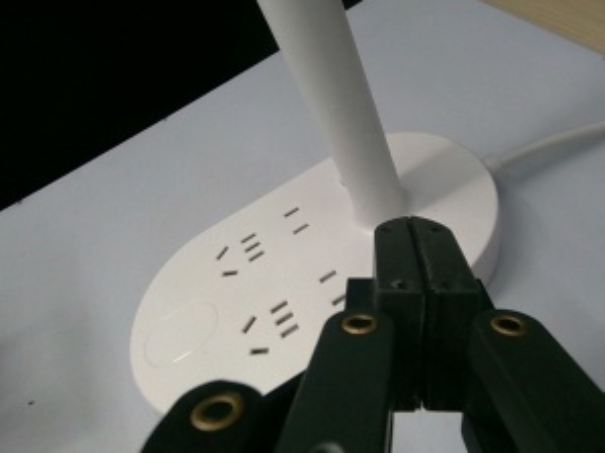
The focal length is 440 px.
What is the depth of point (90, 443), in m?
0.209
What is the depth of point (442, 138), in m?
0.220
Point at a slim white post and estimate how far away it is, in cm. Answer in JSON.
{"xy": [300, 3], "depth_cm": 11.6}
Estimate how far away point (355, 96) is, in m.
0.144
